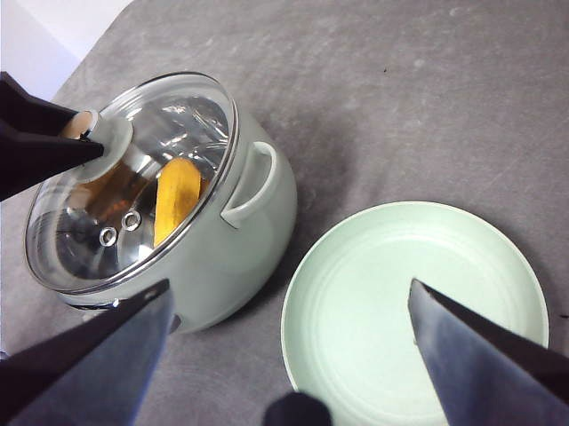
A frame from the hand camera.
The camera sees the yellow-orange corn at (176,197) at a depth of 16.0 in.
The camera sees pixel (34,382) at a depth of 2.7 in.
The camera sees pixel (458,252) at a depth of 13.0 in.
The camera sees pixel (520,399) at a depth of 3.1 in.
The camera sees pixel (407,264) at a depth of 13.7 in.
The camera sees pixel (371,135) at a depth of 17.6 in.
